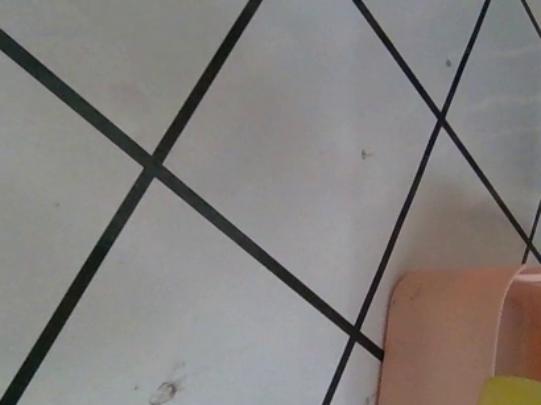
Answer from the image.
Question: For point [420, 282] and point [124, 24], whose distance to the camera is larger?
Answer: point [420, 282]

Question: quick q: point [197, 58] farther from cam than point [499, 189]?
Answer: no

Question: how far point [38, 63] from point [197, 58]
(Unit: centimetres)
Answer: about 4.5 centimeters

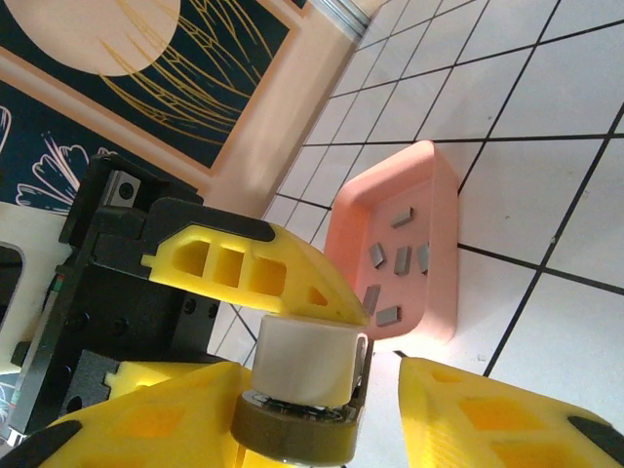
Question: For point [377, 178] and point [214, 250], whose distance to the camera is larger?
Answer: point [377, 178]

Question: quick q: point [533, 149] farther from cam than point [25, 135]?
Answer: no

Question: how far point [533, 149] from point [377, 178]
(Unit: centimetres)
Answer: about 14.2 centimeters

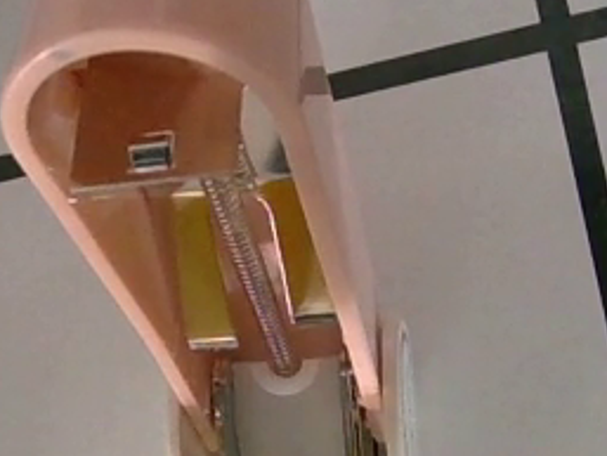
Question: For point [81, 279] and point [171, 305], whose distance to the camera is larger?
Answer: point [81, 279]

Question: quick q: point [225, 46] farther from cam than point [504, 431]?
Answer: no

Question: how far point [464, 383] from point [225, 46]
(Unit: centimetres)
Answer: about 7.7 centimeters

